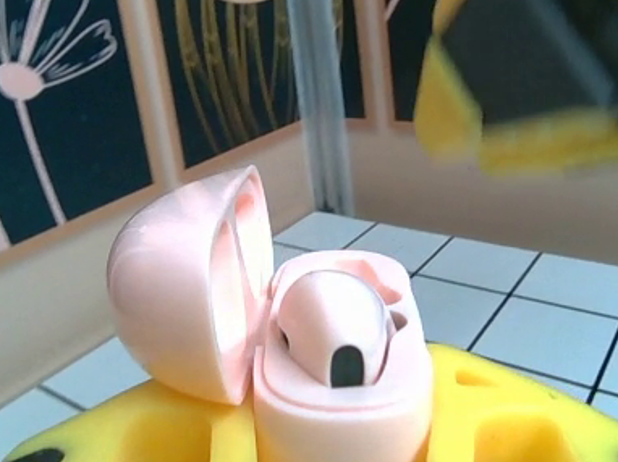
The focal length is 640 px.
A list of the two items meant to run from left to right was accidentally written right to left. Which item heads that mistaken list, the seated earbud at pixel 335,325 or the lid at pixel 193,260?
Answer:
the seated earbud
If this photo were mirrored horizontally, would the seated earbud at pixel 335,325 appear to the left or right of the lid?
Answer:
left
